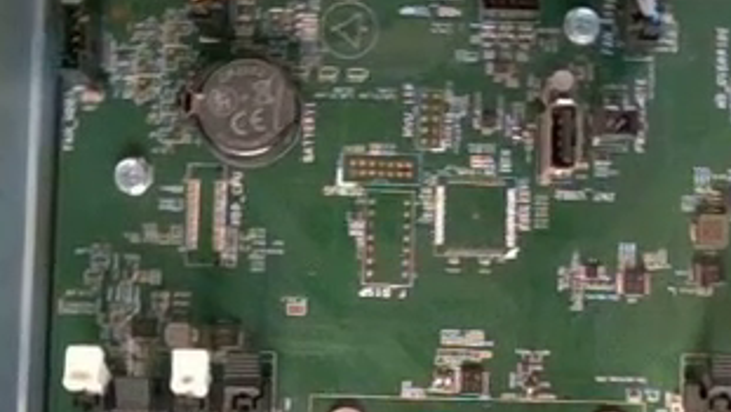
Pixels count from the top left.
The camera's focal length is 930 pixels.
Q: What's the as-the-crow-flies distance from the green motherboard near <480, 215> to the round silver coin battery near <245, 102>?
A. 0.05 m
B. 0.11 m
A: A
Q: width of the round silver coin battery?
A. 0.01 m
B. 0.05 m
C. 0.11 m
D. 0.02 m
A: D
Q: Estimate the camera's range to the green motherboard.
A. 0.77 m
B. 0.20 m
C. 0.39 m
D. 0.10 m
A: B
